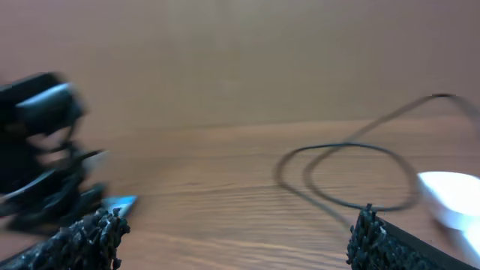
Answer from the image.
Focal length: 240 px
Looking at the image, how far left or right of the fingertips is the strip @ <450, 196>? Answer: right by 0.232 m
Please tell me the depth of the strip @ <450, 196> as seen from the camera. Answer: 0.264 m
